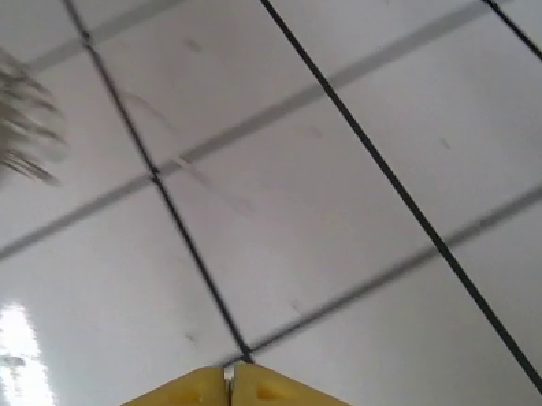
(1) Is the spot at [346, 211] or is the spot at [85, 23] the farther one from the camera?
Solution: the spot at [85, 23]
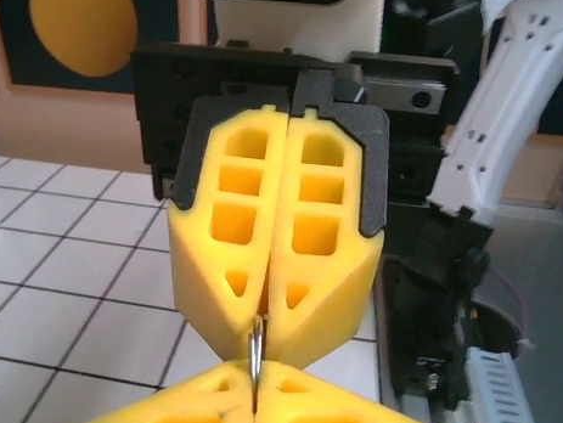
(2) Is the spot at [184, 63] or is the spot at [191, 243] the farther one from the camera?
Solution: the spot at [184, 63]
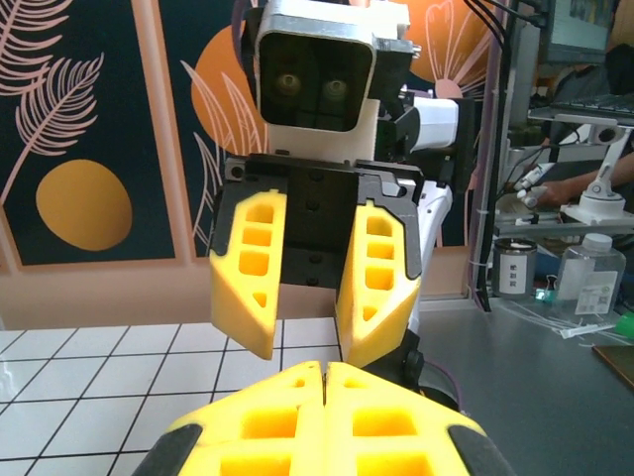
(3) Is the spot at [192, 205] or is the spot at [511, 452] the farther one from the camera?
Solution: the spot at [192, 205]
